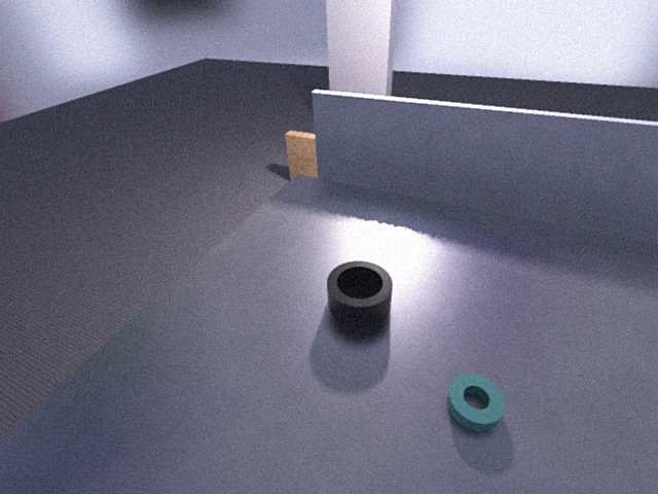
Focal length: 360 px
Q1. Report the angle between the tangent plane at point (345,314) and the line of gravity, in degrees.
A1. 0

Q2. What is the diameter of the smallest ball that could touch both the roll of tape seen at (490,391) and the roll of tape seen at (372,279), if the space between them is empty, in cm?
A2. 14

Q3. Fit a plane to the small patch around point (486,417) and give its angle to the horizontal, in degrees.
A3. 1

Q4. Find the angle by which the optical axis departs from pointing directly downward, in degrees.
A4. 51

